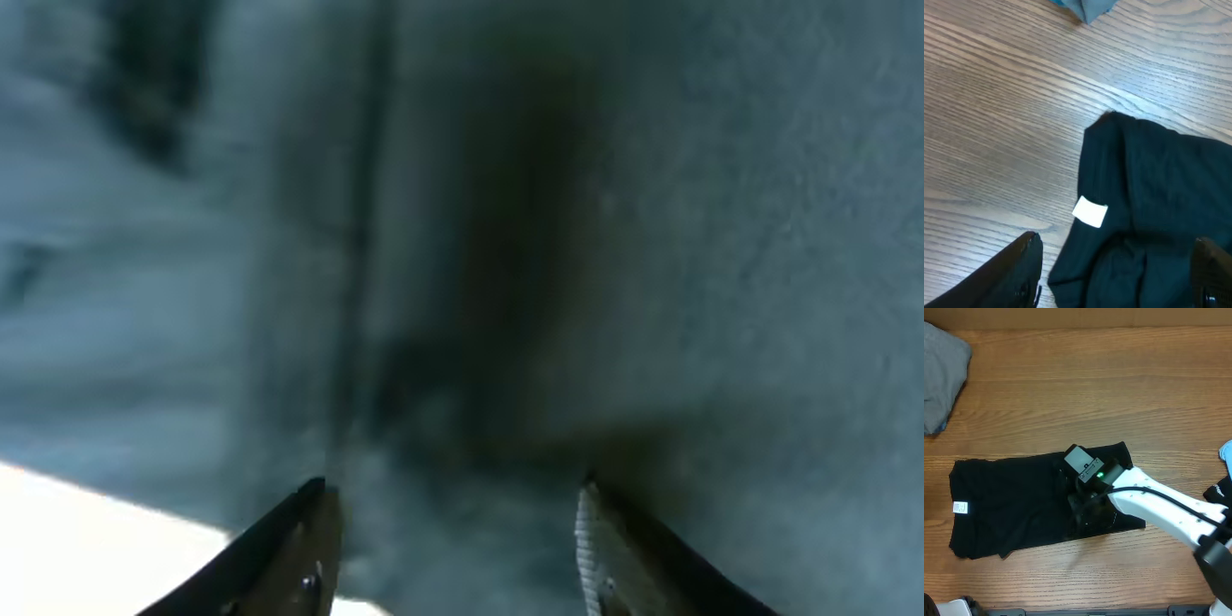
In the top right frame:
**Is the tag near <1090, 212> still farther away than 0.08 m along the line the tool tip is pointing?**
Yes.

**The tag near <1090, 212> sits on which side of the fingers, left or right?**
It's left for the tag near <1090, 212>.

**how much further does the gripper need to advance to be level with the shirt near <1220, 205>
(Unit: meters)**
Around 0.216 m to go.

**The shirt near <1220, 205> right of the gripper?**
Yes.

